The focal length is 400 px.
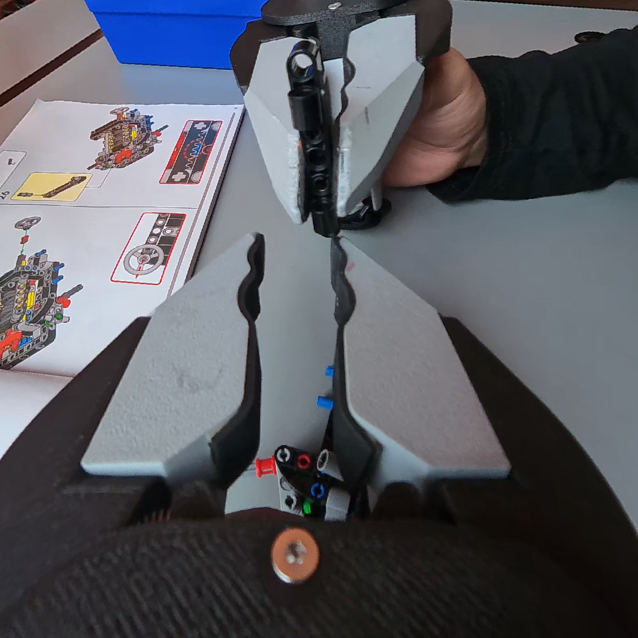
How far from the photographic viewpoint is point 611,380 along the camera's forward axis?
0.660 ft

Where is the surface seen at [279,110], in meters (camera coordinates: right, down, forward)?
(-0.013, -0.068, 0.123)

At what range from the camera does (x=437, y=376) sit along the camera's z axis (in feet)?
0.269

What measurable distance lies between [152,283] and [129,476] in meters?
0.187

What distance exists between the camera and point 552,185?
259 mm

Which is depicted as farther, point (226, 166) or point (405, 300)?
point (226, 166)

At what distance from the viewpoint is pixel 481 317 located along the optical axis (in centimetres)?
22.0

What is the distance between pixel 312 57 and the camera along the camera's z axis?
0.088 metres

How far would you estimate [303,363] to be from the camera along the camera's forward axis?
0.208 metres

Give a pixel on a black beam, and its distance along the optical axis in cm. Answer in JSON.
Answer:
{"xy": [310, 130], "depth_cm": 10.1}

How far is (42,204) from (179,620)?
310 millimetres

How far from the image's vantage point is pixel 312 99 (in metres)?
0.090

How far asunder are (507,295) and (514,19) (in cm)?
36.7

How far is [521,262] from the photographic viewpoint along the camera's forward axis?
0.238m

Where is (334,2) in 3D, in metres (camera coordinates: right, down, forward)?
(0.007, -0.139, 0.160)

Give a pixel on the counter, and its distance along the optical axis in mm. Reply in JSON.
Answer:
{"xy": [545, 367], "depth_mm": 205}

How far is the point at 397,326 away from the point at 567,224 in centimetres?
21.8
